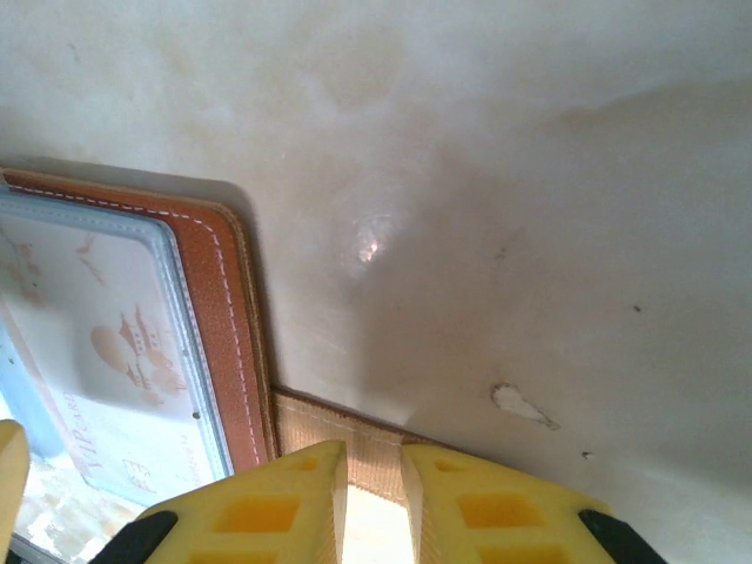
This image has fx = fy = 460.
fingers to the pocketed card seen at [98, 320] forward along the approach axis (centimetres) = 1.8
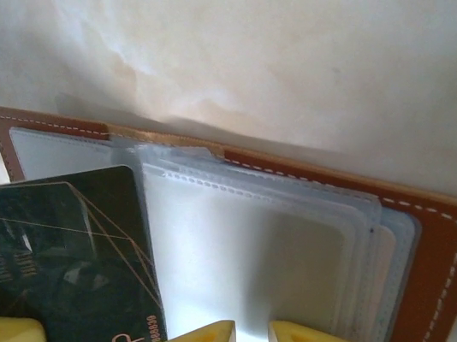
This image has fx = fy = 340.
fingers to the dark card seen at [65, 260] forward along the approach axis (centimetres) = 1.0
